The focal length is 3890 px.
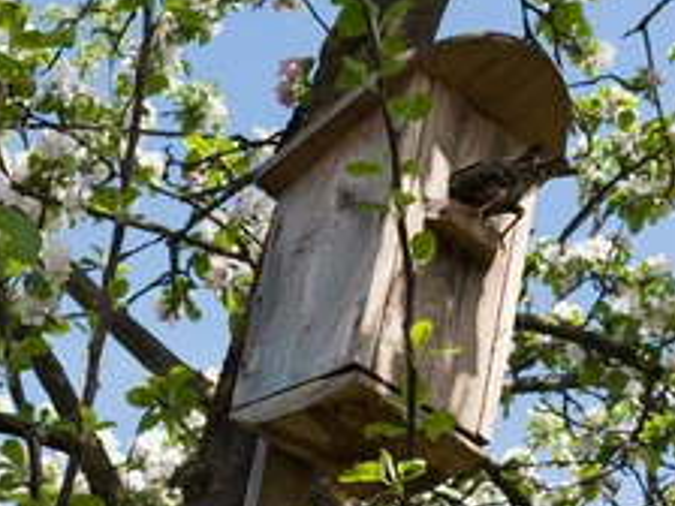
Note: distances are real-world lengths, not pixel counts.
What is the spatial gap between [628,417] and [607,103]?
90 centimetres

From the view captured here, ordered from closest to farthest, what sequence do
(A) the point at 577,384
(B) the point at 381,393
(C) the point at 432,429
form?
(C) the point at 432,429 < (B) the point at 381,393 < (A) the point at 577,384

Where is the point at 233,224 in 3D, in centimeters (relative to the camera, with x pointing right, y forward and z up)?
(-24, 891, 7)

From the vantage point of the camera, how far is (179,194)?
27.1 ft

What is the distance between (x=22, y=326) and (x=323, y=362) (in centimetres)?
95

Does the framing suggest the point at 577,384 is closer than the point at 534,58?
No

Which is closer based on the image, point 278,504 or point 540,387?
point 278,504

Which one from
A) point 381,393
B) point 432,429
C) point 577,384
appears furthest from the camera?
point 577,384

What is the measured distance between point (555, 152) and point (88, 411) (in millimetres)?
2633

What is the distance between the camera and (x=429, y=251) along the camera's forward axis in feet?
14.6

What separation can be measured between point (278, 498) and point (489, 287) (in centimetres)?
63

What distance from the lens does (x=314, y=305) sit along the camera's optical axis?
19.2 feet

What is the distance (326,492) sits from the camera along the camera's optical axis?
26.3 ft

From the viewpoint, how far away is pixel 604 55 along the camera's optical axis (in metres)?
12.1

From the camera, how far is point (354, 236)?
592 cm

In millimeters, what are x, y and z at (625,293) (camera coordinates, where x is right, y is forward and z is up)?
(801, 10819, -113)

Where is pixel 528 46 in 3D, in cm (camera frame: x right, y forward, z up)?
(30, 616, 33)

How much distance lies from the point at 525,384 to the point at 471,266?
3593 mm

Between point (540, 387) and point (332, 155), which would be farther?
point (540, 387)

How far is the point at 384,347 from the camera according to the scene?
560 centimetres

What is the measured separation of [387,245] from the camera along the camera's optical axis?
575 centimetres

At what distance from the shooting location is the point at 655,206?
1032cm

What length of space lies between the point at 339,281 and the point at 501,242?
1.71 feet
